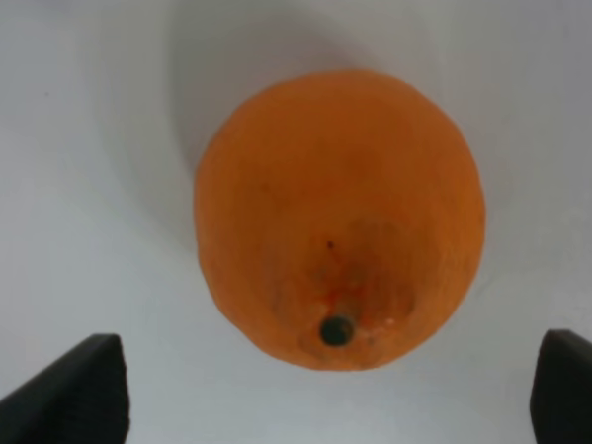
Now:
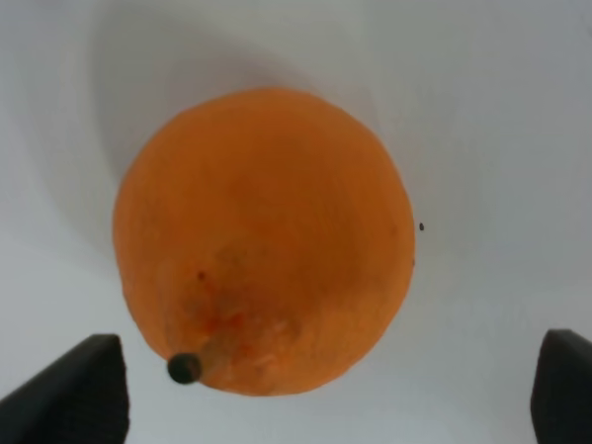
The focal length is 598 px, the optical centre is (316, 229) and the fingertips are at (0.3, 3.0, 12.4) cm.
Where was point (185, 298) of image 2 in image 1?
[311, 265]
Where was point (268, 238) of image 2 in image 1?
[392, 213]
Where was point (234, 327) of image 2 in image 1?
[357, 297]
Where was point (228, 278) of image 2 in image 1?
[355, 248]
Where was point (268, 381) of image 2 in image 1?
[372, 354]
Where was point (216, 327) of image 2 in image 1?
[337, 297]
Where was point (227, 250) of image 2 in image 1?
[358, 221]
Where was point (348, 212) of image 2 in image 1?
[451, 195]
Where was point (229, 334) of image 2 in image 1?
[355, 303]
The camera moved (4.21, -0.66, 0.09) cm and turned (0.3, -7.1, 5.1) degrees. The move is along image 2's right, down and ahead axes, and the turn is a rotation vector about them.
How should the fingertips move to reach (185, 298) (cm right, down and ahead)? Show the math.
Same point in image 1: (311, 265)
Lens distortion: small
With the camera's turn undone = (311, 265) rotated by (-0.3, 7.1, -5.1) degrees = (389, 265)
Parallax in x = 389 − 185 = 204 px
Pixels from centre = 389 − 316 = 73 px
Depth = (focal length × move right − pixels from centre × move ahead) ÷ parallax = (598 × 4.21 − 73 × 0.09) ÷ 204 = (2517.58 − 6.57) ÷ 204 = 2511.01 ÷ 204 = 12.3 cm
Right of the camera = (x − centre x) × depth ÷ focal length = (185 − 316) × 12.3 ÷ 598 = -2.7 cm
Down from the camera = (y − centre y) × depth ÷ focal length = (298 − 229) × 12.3 ÷ 598 = 1.4 cm
Offset = (right, down, depth) − fingertips = (-2.7, 1.4, 12.3) − (0.3, 3.0, 12.4) = (-3.0, -1.6, -0.1) cm
Between the fingers? maybe
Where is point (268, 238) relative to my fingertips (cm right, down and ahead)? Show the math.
Same point in image 1: (392, 213)
Lens distortion: small
With the camera's turn undone = (392, 213) rotated by (-0.3, 7.1, -5.1) degrees = (467, 206)
Parallax in x = 467 − 268 = 199 px
Pixels from centre = 467 − 316 = 151 px
Depth = (focal length × move right − pixels from centre × move ahead) ÷ parallax = (598 × 4.21 − 151 × 0.09) ÷ 199 = (2517.58 − 13.59) ÷ 199 = 2503.99 ÷ 199 = 12.6 cm
Right of the camera = (x − centre x) × depth ÷ focal length = (268 − 316) × 12.6 ÷ 598 = -1.0 cm
Down from the camera = (y − centre y) × depth ÷ focal length = (238 − 229) × 12.6 ÷ 598 = 0.2 cm
Offset = (right, down, depth) − fingertips = (-1.0, 0.2, 12.6) − (0.3, 3.0, 12.4) = (-1.3, -2.8, 0.2) cm
Between the fingers? no
